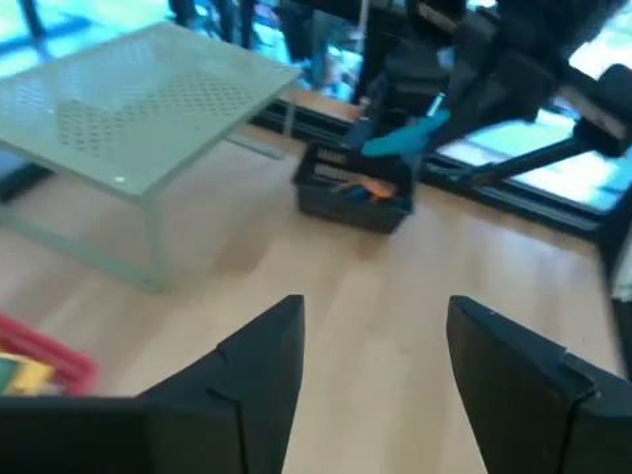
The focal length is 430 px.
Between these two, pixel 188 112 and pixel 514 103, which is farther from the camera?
pixel 188 112

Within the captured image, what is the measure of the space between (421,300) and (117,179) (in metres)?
0.34

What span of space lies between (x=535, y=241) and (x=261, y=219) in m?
0.39

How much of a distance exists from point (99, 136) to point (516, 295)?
48.8 centimetres

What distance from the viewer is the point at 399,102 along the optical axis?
58.9cm

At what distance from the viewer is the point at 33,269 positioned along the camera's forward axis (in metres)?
0.44

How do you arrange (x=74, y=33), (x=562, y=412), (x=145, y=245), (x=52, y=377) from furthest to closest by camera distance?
(x=74, y=33), (x=145, y=245), (x=52, y=377), (x=562, y=412)

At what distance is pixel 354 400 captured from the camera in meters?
0.39

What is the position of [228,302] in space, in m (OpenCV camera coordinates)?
(-0.090, 0.067, 0.445)

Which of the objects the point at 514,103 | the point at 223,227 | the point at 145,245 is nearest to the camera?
the point at 514,103

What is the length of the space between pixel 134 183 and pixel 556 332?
0.47 meters

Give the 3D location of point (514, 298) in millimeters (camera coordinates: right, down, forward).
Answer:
(245, 76, 513)

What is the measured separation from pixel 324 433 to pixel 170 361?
0.498 ft

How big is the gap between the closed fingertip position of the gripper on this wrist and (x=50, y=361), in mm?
319

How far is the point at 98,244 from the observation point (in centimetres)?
47.4

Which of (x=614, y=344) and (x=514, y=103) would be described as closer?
(x=514, y=103)

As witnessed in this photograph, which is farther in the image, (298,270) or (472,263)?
(472,263)

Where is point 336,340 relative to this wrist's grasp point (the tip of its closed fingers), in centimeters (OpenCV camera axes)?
(0.6, 8.5, 32.2)

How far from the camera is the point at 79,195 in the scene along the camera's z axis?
0.52 meters

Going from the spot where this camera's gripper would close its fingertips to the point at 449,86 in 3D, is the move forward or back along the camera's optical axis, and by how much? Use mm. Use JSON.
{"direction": "forward", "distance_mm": 171}

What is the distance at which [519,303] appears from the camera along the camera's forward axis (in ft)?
1.67

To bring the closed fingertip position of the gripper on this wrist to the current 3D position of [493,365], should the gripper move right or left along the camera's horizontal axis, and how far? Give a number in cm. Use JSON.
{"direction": "right", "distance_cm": 1.8}

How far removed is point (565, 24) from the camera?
0.25 meters

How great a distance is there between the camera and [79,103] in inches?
16.39

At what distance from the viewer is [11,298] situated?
0.41 meters

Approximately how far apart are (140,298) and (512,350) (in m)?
0.42

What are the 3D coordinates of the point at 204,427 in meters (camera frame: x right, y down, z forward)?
(-0.012, 0.021, 0.047)
